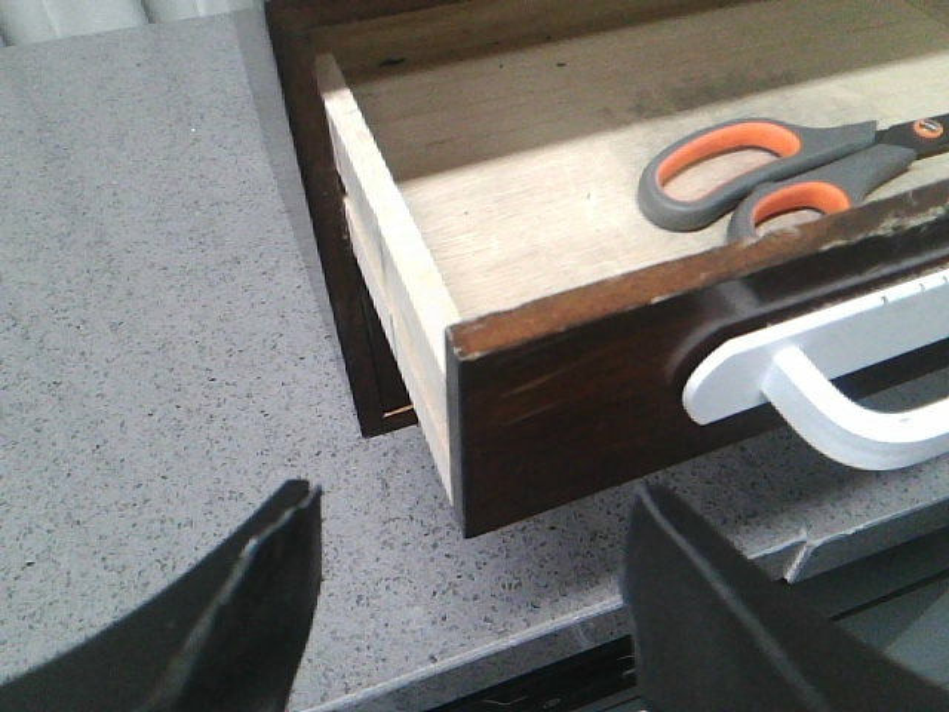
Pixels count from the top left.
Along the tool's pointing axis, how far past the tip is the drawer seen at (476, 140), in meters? roughly 0.212 meters
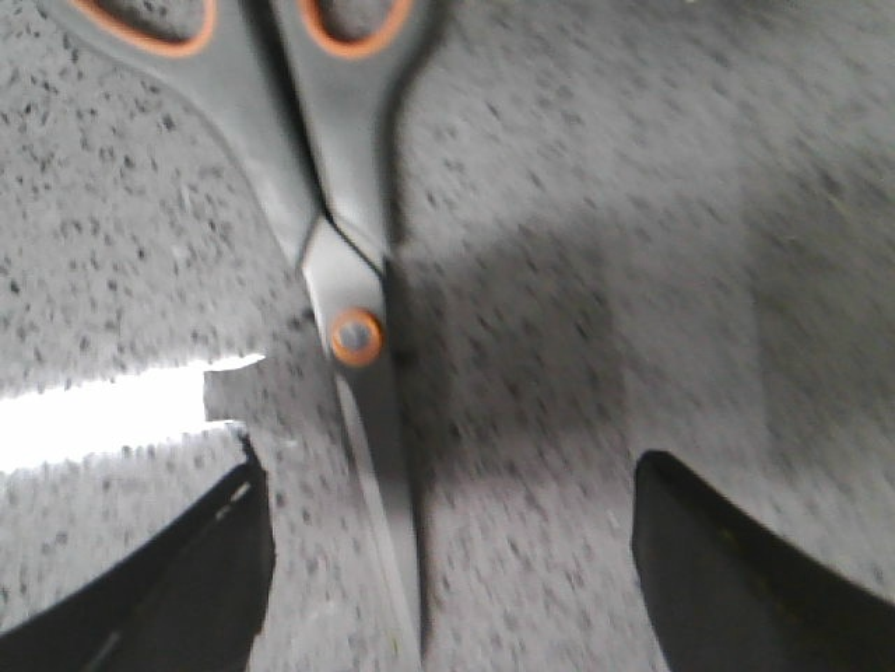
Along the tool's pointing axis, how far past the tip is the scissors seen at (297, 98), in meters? roughly 0.046 meters
